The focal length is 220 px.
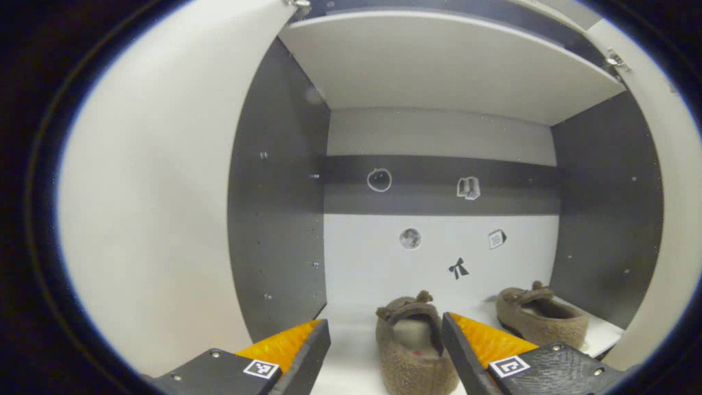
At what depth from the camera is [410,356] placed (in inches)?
5.77

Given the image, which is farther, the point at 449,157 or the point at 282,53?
the point at 449,157

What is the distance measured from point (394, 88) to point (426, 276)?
15.92 inches

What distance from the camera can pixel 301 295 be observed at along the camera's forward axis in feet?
0.984

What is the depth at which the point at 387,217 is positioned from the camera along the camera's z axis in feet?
1.319

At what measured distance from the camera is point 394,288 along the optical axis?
0.396m

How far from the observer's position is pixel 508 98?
0.939 feet

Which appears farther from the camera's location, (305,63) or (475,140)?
(475,140)

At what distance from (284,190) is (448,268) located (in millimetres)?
334

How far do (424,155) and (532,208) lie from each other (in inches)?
10.33

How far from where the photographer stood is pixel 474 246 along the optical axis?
36.6 centimetres

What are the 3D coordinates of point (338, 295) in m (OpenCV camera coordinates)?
(-0.032, 0.230, 0.416)

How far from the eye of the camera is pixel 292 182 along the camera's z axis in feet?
0.958

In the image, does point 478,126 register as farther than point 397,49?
Yes

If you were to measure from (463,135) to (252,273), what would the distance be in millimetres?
431

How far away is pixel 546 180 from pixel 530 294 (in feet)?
0.948

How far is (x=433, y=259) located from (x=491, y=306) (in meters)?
0.176

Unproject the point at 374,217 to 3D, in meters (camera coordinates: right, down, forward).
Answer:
(0.043, 0.041, 0.407)

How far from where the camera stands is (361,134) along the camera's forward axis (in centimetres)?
41.5

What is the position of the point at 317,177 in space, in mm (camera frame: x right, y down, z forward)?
(-59, -39, 384)

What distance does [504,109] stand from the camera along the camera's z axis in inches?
13.02
